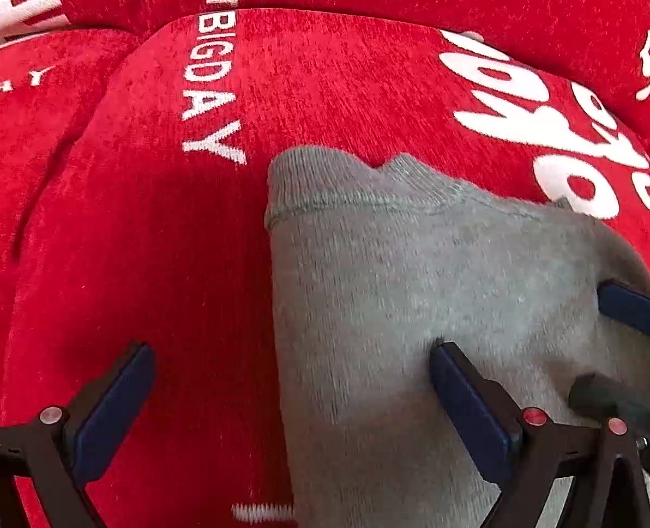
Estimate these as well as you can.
What's the depth to the small grey knit garment at (397,313)? No need to be exact.
-> 4 in
If you measured from the camera, would the spot at (401,381) or the spot at (56,450) be closer?
A: the spot at (56,450)
B: the spot at (401,381)
-> A
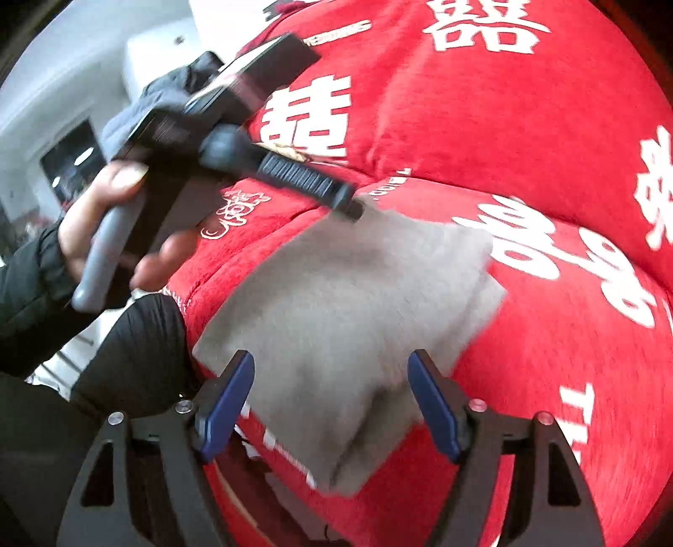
What's the depth to the black-clad leg at (126,349)?
A: 3 in
B: 6 in
C: 11 in
D: 1 in
-> C
If you measured from the camera, would the spot at (222,383) or the spot at (499,139) be closer?
A: the spot at (499,139)
B: the spot at (222,383)
-> B
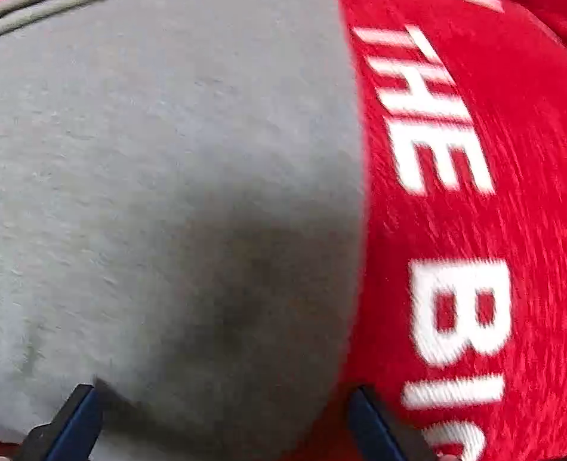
What's the depth to the red cloth at (532,244)? No need to be exact.
-> 5 in
If you measured from the camera, would the spot at (307,21) or the spot at (74,440) be closer?
A: the spot at (307,21)
B: the spot at (74,440)
-> B
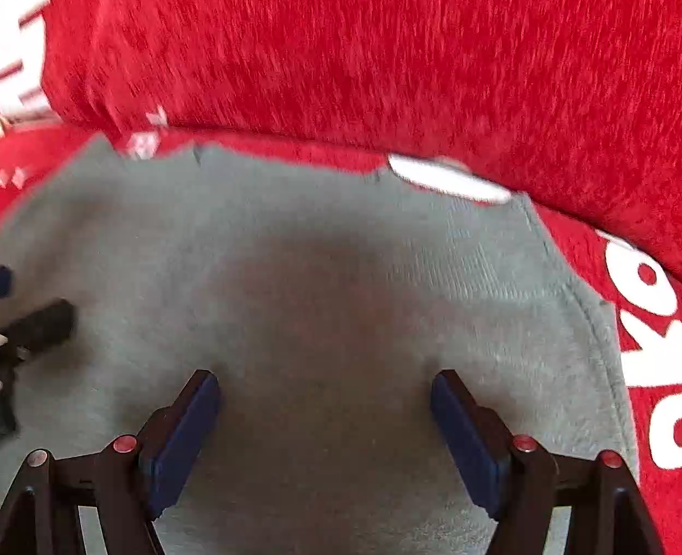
What's the depth to the red cloth at (387,23)?
A: 4 in
B: 13 in
C: 6 in
D: 9 in
-> C
If you measured from the camera, would the spot at (321,466) or the spot at (186,76) be closer?
A: the spot at (321,466)
B: the spot at (186,76)
-> A
